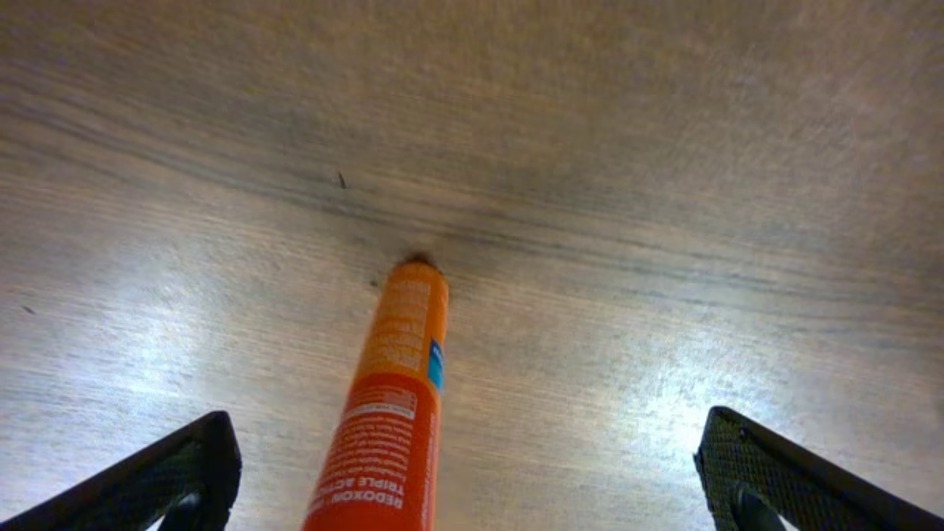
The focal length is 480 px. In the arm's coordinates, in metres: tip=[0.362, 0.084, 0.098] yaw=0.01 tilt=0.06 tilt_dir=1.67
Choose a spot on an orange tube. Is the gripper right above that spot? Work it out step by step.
Orange tube: at (375, 491)
Spot straight below the gripper: (473, 248)
Offset right in the picture ≈ -0.019 m
Offset up in the picture ≈ -0.013 m
Picture right, in the arm's axes = (cos(yaw), sin(yaw)) = (cos(0.01), sin(0.01)) = (1.000, 0.010)
Picture up, in the arm's axes = (-sin(yaw), cos(yaw)) = (-0.010, 1.000)
Move = offset right × picture right + offset up × picture up = -0.019 × (1.000, 0.010) + (-0.013) × (-0.010, 1.000) = (-0.019, -0.013) m
New position = tip + move = (0.362, 0.084) + (-0.019, -0.013) = (0.343, 0.071) m
Length of the move = √((-0.019)² + (-0.013)²) = 0.023 m
Lined up (within 0.02 m)? 0.023 ≥ 0.02, so no
